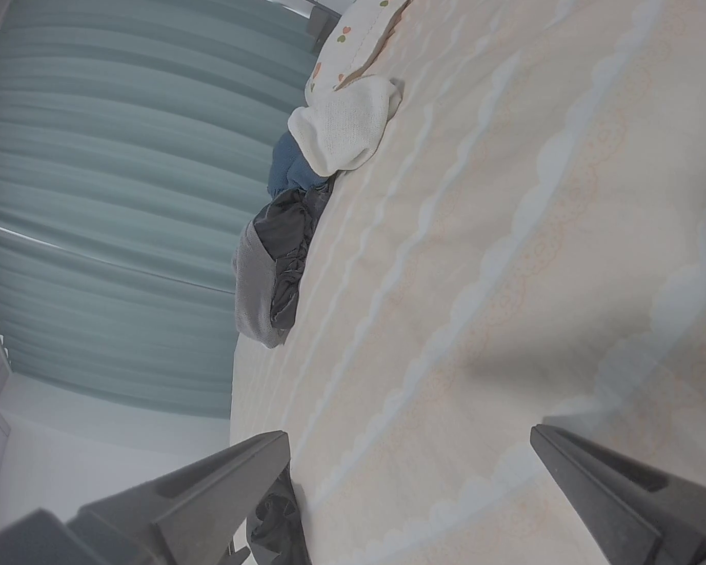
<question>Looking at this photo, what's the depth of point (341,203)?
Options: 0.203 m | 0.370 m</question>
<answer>0.370 m</answer>
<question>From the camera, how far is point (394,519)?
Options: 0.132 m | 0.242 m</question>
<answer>0.132 m</answer>
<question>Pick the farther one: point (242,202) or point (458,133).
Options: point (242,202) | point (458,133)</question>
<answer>point (242,202)</answer>
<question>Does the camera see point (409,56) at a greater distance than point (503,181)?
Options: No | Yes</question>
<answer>Yes</answer>
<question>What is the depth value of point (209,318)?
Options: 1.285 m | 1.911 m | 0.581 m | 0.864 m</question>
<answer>1.911 m</answer>
